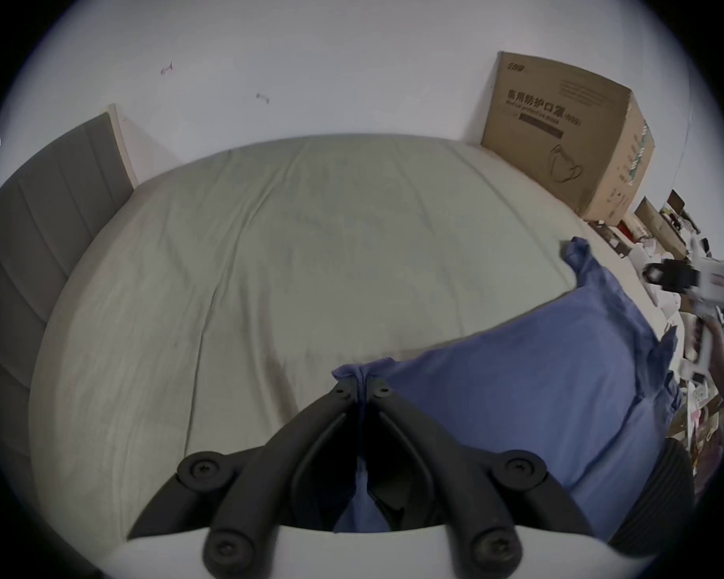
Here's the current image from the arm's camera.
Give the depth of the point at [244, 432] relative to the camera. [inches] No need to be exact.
5 in
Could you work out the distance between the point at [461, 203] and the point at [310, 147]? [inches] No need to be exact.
18 in
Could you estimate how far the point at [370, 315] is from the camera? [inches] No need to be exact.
8 in
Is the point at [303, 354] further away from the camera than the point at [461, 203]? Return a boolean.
False
